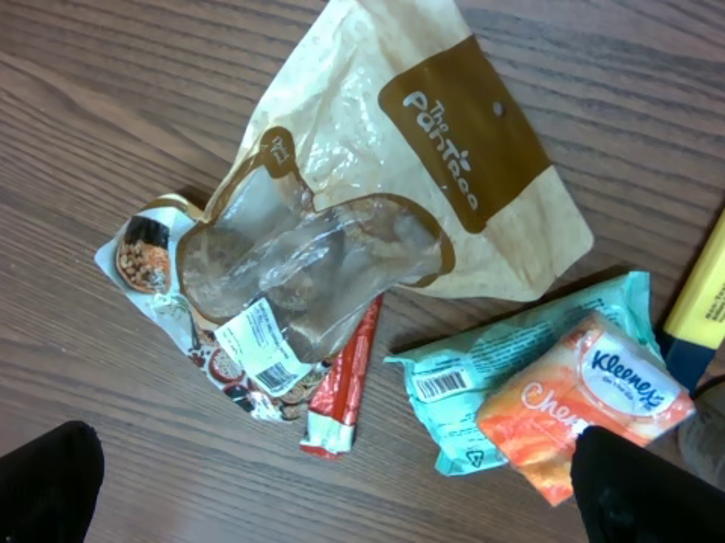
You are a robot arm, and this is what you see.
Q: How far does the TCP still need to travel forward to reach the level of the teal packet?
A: 133 mm
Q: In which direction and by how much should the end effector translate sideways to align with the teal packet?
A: right: 58 mm
